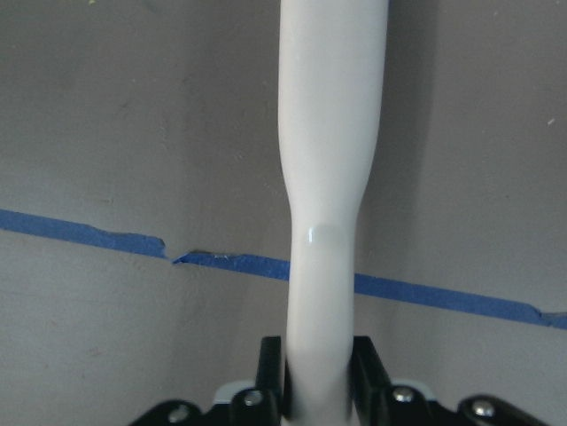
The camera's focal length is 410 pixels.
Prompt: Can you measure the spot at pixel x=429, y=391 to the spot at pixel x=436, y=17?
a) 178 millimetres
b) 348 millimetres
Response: a

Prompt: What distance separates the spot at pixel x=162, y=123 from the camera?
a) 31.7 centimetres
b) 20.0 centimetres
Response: b

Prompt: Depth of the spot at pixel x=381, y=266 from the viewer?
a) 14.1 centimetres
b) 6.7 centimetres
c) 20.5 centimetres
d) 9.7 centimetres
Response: c

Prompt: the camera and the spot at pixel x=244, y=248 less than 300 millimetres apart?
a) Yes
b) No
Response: a

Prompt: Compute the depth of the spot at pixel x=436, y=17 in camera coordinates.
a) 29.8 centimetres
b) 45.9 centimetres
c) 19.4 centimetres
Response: c

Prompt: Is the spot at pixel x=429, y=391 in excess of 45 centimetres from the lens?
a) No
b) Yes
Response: a

